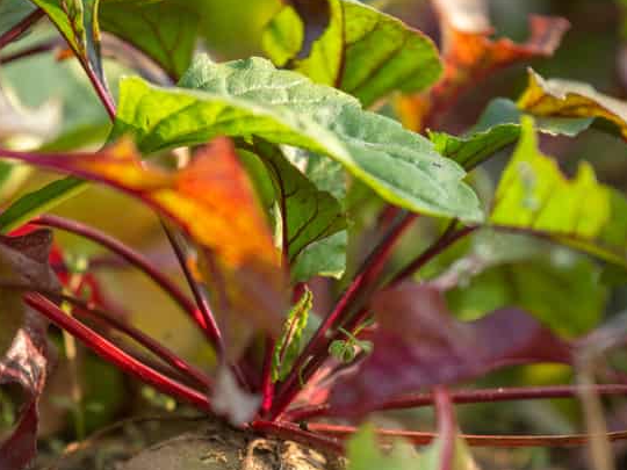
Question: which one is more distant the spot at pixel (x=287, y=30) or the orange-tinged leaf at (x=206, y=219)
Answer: Between the spot at pixel (x=287, y=30) and the orange-tinged leaf at (x=206, y=219), the greater distance from the camera belongs to the spot at pixel (x=287, y=30).

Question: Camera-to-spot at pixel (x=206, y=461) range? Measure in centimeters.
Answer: Seen from the camera, the spot at pixel (x=206, y=461) lies at a depth of 63cm.

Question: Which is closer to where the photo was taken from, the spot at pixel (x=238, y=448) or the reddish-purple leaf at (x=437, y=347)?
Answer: Of the spot at pixel (x=238, y=448) and the reddish-purple leaf at (x=437, y=347), nearest the camera position is the reddish-purple leaf at (x=437, y=347).

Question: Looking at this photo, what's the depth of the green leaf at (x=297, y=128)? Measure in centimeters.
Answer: The distance from the camera to the green leaf at (x=297, y=128) comes out to 51cm.

